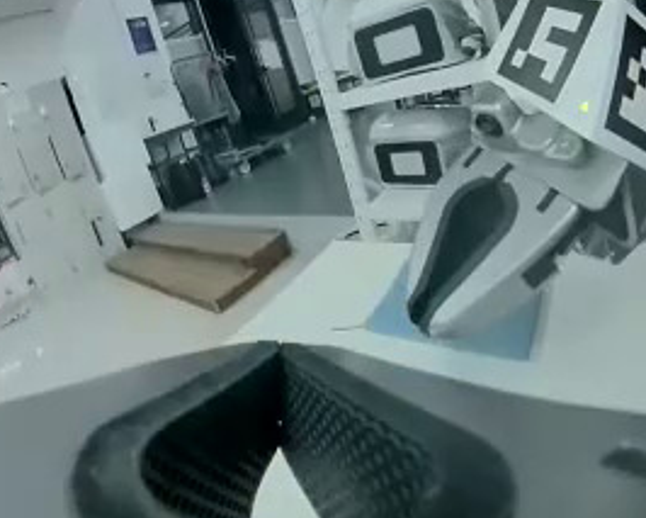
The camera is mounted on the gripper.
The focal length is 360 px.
Report the depth value at point column 178, row 280. Measure in cm. No need to be exact. Just the number.
247

Depth difference? point column 353, row 103 vs. point column 545, row 137. Measure in cm. No need to be exact. Just the number.
83

Which has more distance from the camera: point column 576, row 18 or point column 122, row 268?
point column 122, row 268

Please give distance of point column 103, row 91 from point column 486, row 195. Measure in cm. No need to be exact. Just the number.
413

Which of point column 103, row 91 and point column 486, row 195 is at the greater distance from the camera?
point column 103, row 91

